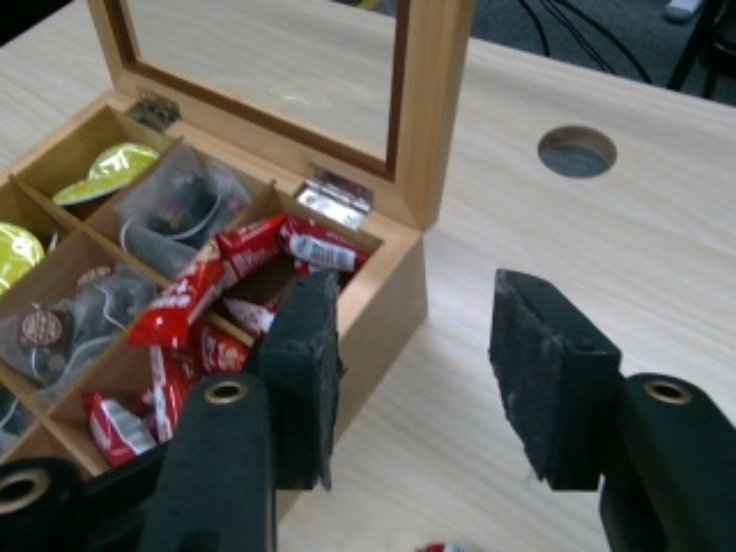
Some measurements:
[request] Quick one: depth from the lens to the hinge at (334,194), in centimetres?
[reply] That's 23.7 cm.
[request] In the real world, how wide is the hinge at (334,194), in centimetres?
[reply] Looks like 1.9 cm.
